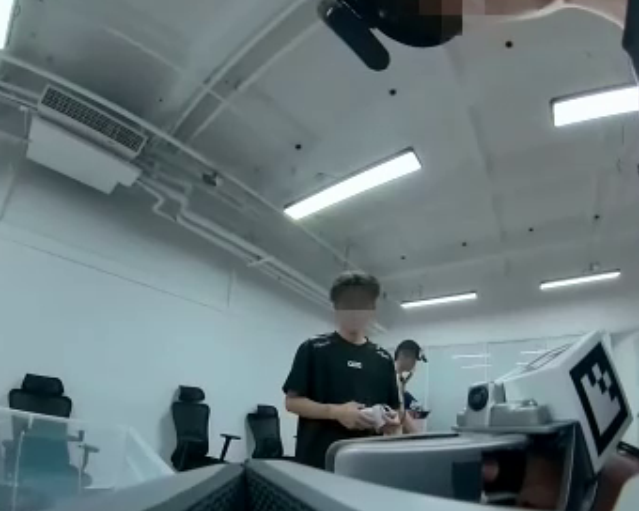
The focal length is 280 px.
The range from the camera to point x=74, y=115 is 5.2 ft.
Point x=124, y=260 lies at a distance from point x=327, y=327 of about 12.2 ft.
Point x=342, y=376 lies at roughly 4.0 ft from the camera.
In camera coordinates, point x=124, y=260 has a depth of 7.9 ft.
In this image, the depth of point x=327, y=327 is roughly 17.0 ft.
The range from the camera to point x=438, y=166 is 10.9 ft.
